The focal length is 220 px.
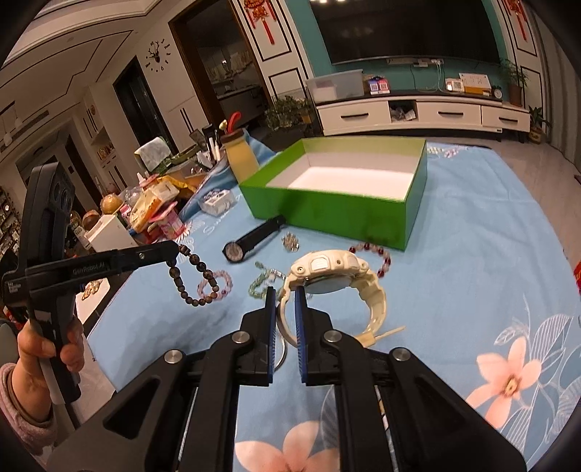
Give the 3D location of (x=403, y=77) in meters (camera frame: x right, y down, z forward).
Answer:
(1.038, -1.412, 1.416)

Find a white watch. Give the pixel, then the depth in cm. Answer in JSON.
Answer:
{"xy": [327, 269], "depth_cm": 11.3}

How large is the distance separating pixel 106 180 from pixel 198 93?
9.256ft

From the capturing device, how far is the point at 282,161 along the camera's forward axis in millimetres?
441

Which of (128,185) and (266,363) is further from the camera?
(128,185)

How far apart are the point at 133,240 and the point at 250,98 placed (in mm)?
3655

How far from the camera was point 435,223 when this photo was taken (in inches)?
10.26

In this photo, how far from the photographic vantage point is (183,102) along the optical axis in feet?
7.559

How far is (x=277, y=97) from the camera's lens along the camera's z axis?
1955 mm

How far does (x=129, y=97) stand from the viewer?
2.590 meters

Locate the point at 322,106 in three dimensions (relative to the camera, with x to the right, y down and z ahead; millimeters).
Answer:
(295, -1074, 1622)

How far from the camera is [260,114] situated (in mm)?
3488

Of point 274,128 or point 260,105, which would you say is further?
point 260,105

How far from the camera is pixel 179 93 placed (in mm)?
2210

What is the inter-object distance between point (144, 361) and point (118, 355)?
0.078 metres

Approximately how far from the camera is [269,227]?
344mm

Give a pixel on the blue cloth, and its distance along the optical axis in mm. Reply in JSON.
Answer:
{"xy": [472, 254], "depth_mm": 201}

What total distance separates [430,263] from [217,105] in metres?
3.031

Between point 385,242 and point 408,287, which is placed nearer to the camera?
point 408,287
